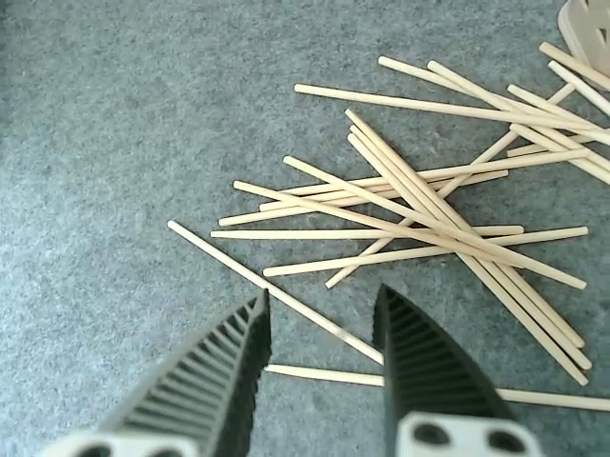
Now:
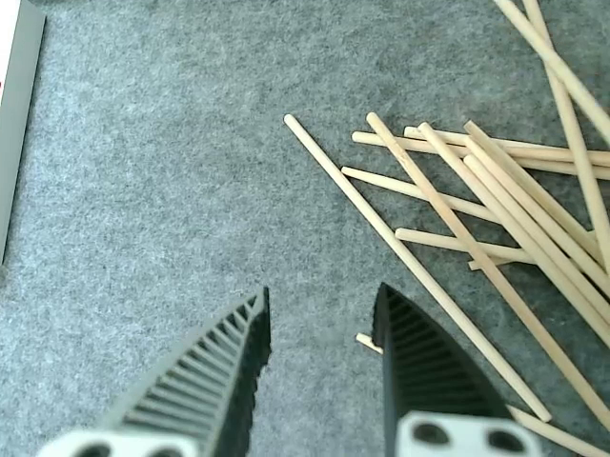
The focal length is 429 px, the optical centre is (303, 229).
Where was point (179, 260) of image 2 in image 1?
[116, 360]
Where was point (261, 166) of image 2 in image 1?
[161, 265]
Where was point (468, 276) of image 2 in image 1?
[328, 294]
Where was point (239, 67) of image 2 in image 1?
[126, 197]
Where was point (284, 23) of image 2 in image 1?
[150, 156]
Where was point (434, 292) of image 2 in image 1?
[308, 314]
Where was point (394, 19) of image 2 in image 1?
[225, 134]
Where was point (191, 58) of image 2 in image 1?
[86, 202]
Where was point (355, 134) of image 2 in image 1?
[221, 221]
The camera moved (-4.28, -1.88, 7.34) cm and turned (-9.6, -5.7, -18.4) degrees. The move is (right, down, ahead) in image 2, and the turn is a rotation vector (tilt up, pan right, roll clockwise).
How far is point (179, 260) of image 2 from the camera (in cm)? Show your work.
Same point in image 1: (116, 360)
Lens distortion: small
With the camera's turn undone = (116, 360) rotated by (9.6, 5.7, 18.4) degrees = (150, 228)
Parallax in y = 228 - 260 = -32 px
Pixels from centre = 228 - 229 = -1 px
Depth = (focal length * move down - pixels from centre * move ahead) / parallax = (429 * (-1.88) - (-1) * 7.34) / (-32) = (-806.52 - (-7.34)) / (-32) = -799.18 / (-32) = 25.0 cm
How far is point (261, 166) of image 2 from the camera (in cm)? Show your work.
Same point in image 1: (161, 265)
Lens distortion: small
With the camera's turn undone = (161, 265) rotated by (9.6, 5.7, 18.4) degrees = (213, 155)
Parallax in x = 213 - 261 = -48 px
Pixels from centre = 213 - 303 = -90 px
Depth = (focal length * move right - pixels from centre * move ahead) / parallax = (429 * (-4.28) - (-90) * 7.34) / (-48) = (-1836.12 - (-660.6)) / (-48) = -1175.52 / (-48) = 24.5 cm
